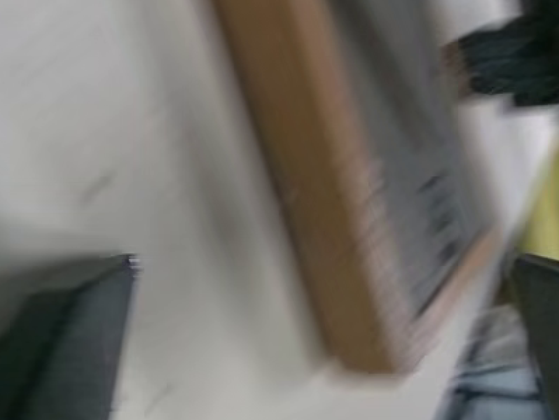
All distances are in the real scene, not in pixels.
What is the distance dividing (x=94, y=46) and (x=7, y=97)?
0.022m

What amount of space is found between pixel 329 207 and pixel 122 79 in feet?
0.199

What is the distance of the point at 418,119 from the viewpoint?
0.643ft

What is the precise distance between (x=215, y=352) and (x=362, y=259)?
47 millimetres

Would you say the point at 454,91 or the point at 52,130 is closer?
the point at 52,130

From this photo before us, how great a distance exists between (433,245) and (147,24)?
115 millimetres

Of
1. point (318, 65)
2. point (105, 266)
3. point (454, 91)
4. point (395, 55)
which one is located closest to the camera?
point (105, 266)

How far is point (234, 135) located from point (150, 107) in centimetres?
2.6

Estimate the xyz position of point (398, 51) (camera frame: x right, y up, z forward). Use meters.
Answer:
(0.040, 0.054, 0.190)

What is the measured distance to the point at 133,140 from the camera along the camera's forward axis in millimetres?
113

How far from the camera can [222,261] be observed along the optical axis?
0.419 feet

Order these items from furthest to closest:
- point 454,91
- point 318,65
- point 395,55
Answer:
1. point 454,91
2. point 395,55
3. point 318,65

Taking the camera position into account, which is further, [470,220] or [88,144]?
[470,220]

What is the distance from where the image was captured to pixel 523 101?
0.260 meters

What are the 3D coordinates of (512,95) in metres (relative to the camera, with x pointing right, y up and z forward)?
(0.108, 0.053, 0.260)

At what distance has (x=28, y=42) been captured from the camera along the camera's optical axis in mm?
99

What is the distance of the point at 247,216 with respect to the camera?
0.451 ft

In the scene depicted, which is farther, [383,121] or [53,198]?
[383,121]

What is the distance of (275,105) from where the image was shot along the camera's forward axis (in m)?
0.142

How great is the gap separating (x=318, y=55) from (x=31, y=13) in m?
0.065

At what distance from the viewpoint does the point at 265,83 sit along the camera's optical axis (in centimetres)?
14.1

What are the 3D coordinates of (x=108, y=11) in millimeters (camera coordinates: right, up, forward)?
(-35, 40, 114)

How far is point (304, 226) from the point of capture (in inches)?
5.88
